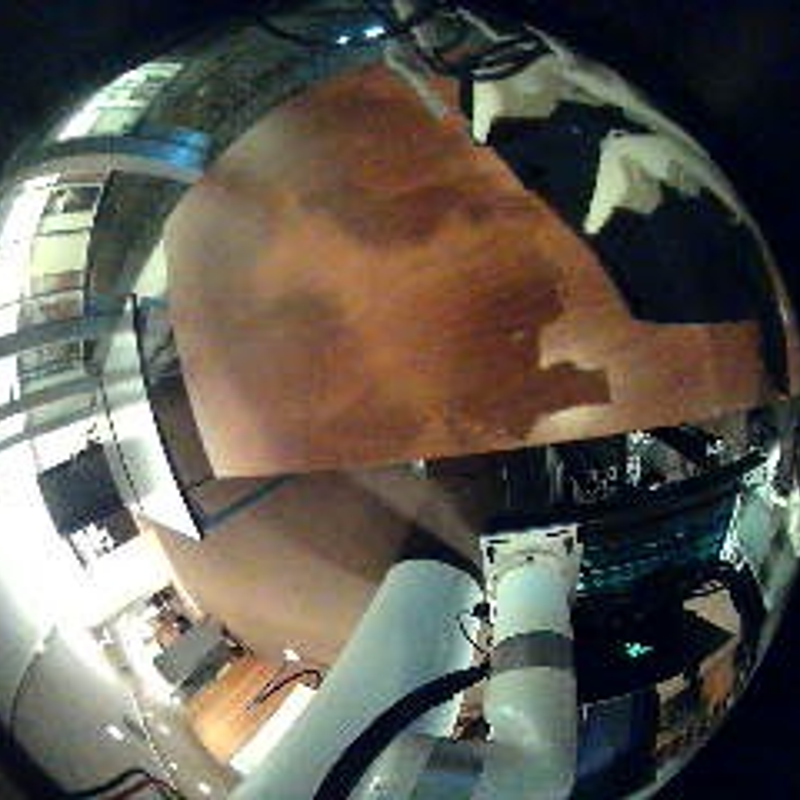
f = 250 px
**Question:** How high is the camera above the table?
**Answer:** Approximately 24.1 cm

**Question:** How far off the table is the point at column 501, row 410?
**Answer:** Approximately 0.0 cm

